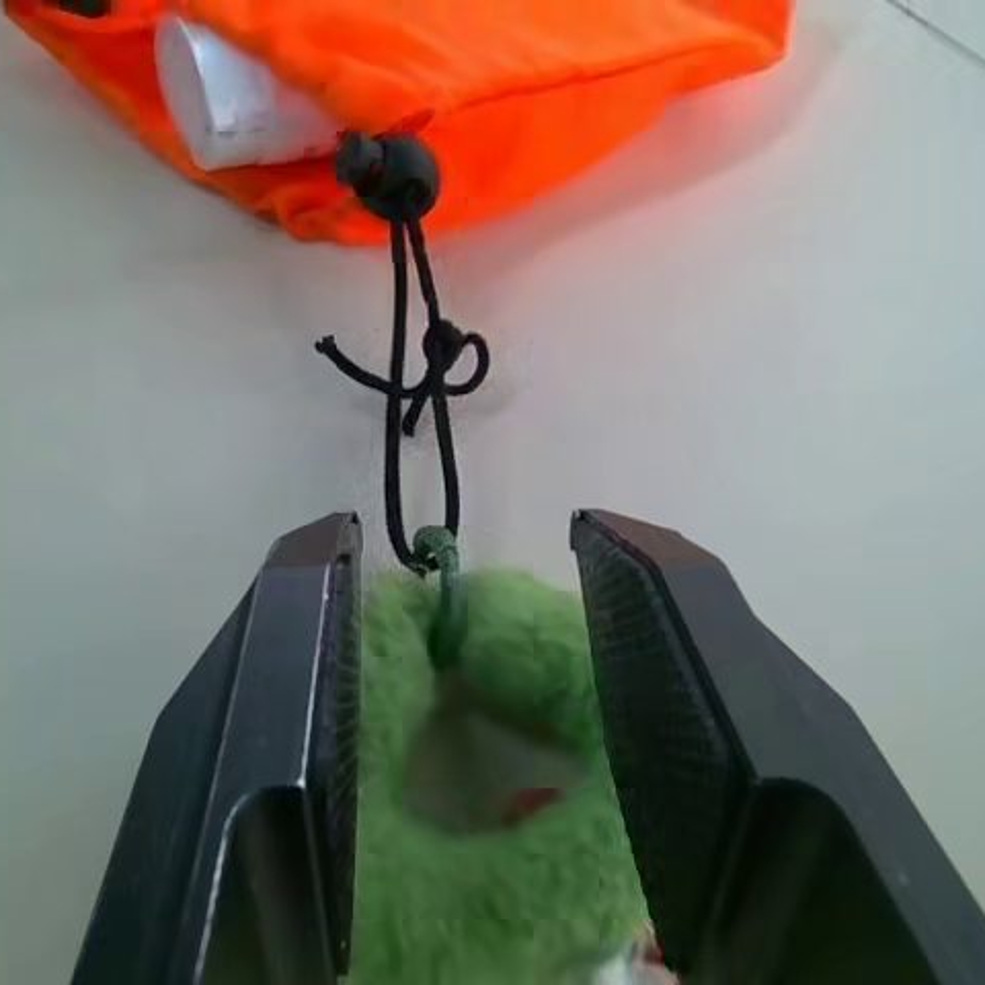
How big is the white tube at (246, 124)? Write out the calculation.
Actual size ≈ 3.6 cm
Endpoints: (156, 62), (296, 159)
Size in the image = √((296 − 156)² + (159 − 62)²) = 170 px
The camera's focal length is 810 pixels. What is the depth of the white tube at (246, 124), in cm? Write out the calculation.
Distance from the camera = focal length × actual size ÷ size in the image = 810 × 3.6 ÷ 170 = 17.2 cm
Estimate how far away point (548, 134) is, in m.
0.182
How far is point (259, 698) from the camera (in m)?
0.065
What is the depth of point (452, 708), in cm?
11.6
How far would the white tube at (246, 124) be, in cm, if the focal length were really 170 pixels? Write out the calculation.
Distance from the camera = focal length × actual size ÷ size in the image = 170 × 3.6 ÷ 170 = 3.6 cm
